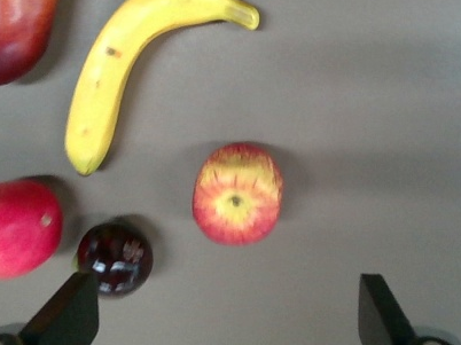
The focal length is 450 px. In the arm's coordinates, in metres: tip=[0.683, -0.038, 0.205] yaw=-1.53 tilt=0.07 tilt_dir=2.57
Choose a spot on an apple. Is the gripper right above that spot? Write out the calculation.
Apple: pixel (237, 191)
Where the gripper would land: (249, 188)
Gap right in the picture ≈ -0.008 m
Gap up in the picture ≈ -0.003 m
Picture right, in the arm's axes = (cos(yaw), sin(yaw)) = (cos(-1.53), sin(-1.53)) = (0.041, -0.999)
Picture up, in the arm's axes = (-sin(yaw), cos(yaw)) = (0.999, 0.041)
Move = gap right · picture right + gap up · picture up = -0.008 · (0.041, -0.999) + (-0.003) · (0.999, 0.041) = (-0.003, 0.008) m
Goal = tip + move = (0.683, -0.038) + (-0.003, 0.008) = (0.680, -0.030) m
Distance to move = √((-0.003)² + 0.008²) = 0.009 m
Lined up (within 0.02 m)? 0.009 < 0.02, so yes
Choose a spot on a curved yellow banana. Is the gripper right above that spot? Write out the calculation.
Curved yellow banana: pixel (132, 56)
Where the gripper would land: (249, 188)
Gap right in the picture ≈ -0.086 m
Gap up in the picture ≈ 0.094 m
Picture right, in the arm's axes = (cos(yaw), sin(yaw)) = (cos(-1.53), sin(-1.53)) = (0.041, -0.999)
Picture up, in the arm's axes = (-sin(yaw), cos(yaw)) = (0.999, 0.041)
Move = gap right · picture right + gap up · picture up = -0.086 · (0.041, -0.999) + 0.094 · (0.999, 0.041) = (0.090, 0.090) m
Goal = tip + move = (0.683, -0.038) + (0.090, 0.090) = (0.773, 0.052) m
Distance to move = √(0.090² + 0.090²) = 0.127 m
Lined up (within 0.02 m)? 0.127 ≥ 0.02, so no
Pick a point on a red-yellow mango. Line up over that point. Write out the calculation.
Red-yellow mango: pixel (6, 5)
Where the gripper would land: (249, 188)
Gap right in the picture ≈ -0.167 m
Gap up in the picture ≈ 0.131 m
Picture right, in the arm's axes = (cos(yaw), sin(yaw)) = (cos(-1.53), sin(-1.53)) = (0.041, -0.999)
Picture up, in the arm's axes = (-sin(yaw), cos(yaw)) = (0.999, 0.041)
Move = gap right · picture right + gap up · picture up = -0.167 · (0.041, -0.999) + 0.131 · (0.999, 0.041) = (0.124, 0.172) m
Goal = tip + move = (0.683, -0.038) + (0.124, 0.172) = (0.807, 0.134) m
Distance to move = √(0.124² + 0.172²) = 0.212 m
Lined up to begin with (within 0.02 m)? 0.212 ≥ 0.02, so no
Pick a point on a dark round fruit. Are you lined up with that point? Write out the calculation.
Dark round fruit: pixel (112, 258)
Where the gripper would land: (249, 188)
Gap right in the picture ≈ -0.107 m
Gap up in the picture ≈ -0.059 m
Picture right, in the arm's axes = (cos(yaw), sin(yaw)) = (cos(-1.53), sin(-1.53)) = (0.041, -0.999)
Picture up, in the arm's axes = (-sin(yaw), cos(yaw)) = (0.999, 0.041)
Move = gap right · picture right + gap up · picture up = -0.107 · (0.041, -0.999) + (-0.059) · (0.999, 0.041) = (-0.063, 0.104) m
Goal = tip + move = (0.683, -0.038) + (-0.063, 0.104) = (0.620, 0.066) m
Distance to move = √((-0.063)² + 0.104²) = 0.122 m
Lined up (within 0.02 m)? 0.122 ≥ 0.02, so no
